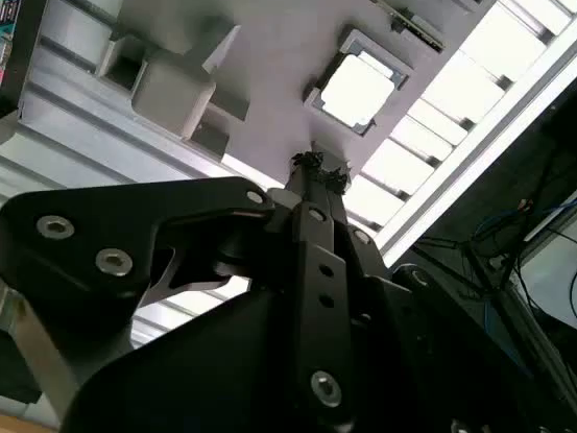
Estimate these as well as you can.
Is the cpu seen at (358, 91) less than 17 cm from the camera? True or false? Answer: False.
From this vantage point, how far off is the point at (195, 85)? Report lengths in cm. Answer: 17.6 cm.
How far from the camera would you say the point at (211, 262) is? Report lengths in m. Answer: 0.110 m.
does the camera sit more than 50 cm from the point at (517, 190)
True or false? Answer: True.
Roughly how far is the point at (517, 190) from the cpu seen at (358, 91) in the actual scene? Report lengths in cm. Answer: 122.7 cm.
